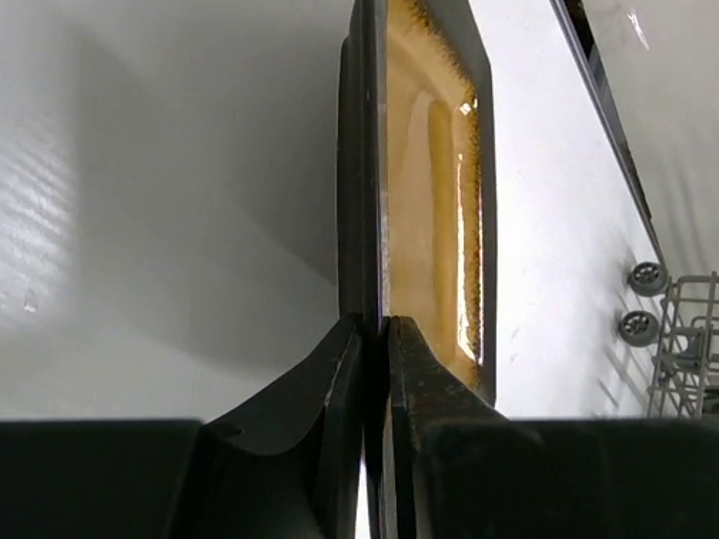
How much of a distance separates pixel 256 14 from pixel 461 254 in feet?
0.448

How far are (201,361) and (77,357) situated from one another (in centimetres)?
3.8

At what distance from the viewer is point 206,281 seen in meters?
0.184

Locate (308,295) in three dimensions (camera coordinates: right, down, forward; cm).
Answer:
(-1.9, 1.0, 21.8)

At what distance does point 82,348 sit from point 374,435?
0.086 metres

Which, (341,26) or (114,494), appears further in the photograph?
(341,26)

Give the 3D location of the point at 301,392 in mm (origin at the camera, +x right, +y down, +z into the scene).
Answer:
(-9, 20, 92)

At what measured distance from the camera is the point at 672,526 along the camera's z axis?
2.9cm

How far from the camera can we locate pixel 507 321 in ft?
1.115

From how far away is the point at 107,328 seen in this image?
0.162 meters

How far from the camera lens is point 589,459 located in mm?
32

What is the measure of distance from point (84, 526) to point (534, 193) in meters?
0.362

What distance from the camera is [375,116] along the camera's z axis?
4.96 inches

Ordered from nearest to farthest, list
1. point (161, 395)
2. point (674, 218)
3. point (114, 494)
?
1. point (114, 494)
2. point (161, 395)
3. point (674, 218)

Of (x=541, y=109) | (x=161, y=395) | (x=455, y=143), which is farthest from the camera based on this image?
(x=541, y=109)

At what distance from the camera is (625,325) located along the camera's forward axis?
1.645ft

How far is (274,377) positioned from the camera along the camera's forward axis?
0.678 feet

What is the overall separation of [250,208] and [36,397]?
0.279 feet

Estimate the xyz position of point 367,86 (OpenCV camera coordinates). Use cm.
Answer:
(0.2, -4.1, 12.5)

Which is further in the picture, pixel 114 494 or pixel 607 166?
pixel 607 166

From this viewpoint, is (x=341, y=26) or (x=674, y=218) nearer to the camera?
(x=341, y=26)

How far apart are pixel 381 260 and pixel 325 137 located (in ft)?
0.344

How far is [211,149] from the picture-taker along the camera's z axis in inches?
7.24
